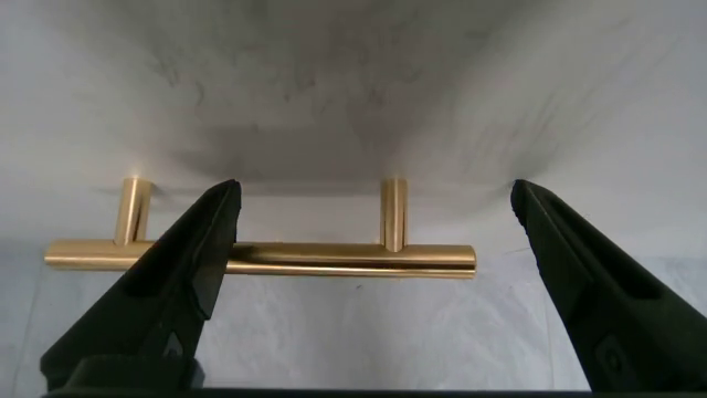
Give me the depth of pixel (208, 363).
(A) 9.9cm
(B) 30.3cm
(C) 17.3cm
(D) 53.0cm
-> (D) 53.0cm
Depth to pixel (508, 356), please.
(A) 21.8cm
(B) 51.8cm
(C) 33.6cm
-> (B) 51.8cm
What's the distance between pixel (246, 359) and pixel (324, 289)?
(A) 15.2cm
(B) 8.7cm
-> (A) 15.2cm
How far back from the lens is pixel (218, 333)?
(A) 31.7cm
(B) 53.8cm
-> (B) 53.8cm
